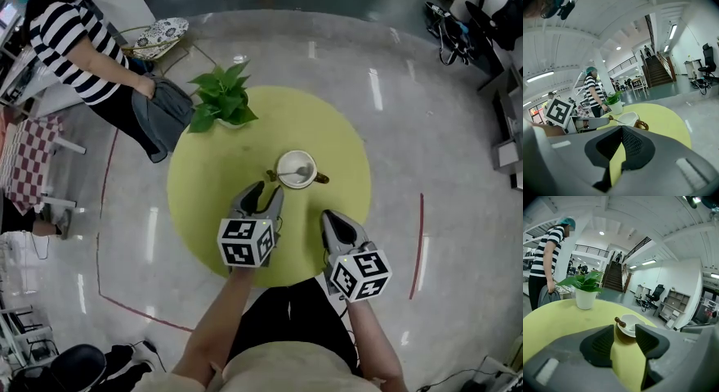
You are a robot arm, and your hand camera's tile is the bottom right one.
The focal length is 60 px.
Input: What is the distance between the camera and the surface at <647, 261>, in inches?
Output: 101.8
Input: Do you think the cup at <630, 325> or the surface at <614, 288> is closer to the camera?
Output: cup at <630, 325>
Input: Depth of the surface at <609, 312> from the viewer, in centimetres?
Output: 30.0
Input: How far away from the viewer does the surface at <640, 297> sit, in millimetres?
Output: 3041
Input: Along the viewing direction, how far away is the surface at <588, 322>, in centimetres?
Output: 19.1
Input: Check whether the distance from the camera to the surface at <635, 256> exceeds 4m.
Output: No
